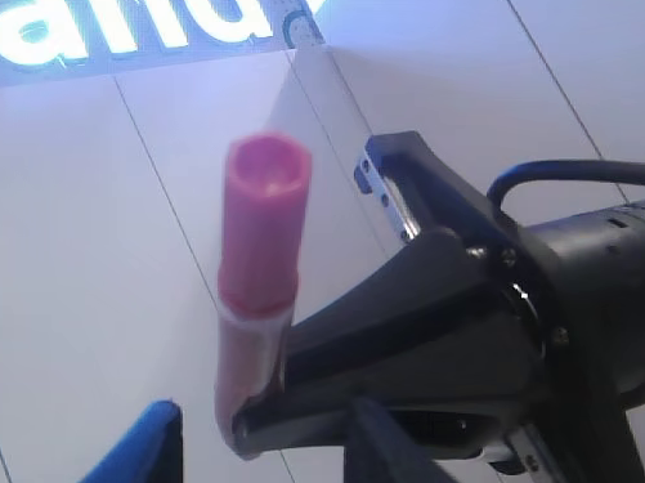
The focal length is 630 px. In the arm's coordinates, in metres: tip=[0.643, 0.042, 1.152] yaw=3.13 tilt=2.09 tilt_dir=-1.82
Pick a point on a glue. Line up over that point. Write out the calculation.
Glue: at (260, 229)
Going straight down, the gripper lands at: (262, 446)
Error right in the image ~ 0.011 m
Error up in the image ~ -0.044 m (as if seen from straight overhead; perspective puts the point's pixel above the landing spot)
Image right, in the arm's axes = (cos(yaw), sin(yaw)) = (cos(3.13), sin(3.13)) = (-1.000, 0.012)
Image up, in the arm's axes = (-sin(yaw), cos(yaw)) = (-0.012, -1.000)
Move = error right * image right + error up * image up = 0.011 * (-1.000, 0.012) + (-0.044) * (-0.012, -1.000) = (-0.010, 0.044) m
New position = tip + move = (0.643, 0.042) + (-0.010, 0.044) = (0.633, 0.086) m
Length of the move = sqrt((-0.010)**2 + 0.044**2) = 0.045 m
Already lined up (within 0.02 m)? 0.045 >= 0.02, so no
